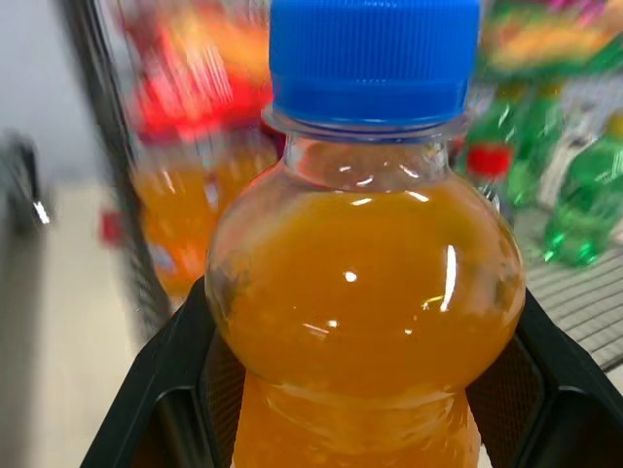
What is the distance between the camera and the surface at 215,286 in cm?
6.8
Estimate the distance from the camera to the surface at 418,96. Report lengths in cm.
5.6
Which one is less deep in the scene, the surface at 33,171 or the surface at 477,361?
surface at 477,361
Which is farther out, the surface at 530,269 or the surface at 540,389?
surface at 530,269
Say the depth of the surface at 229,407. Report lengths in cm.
7.0
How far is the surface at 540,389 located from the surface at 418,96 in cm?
4.9
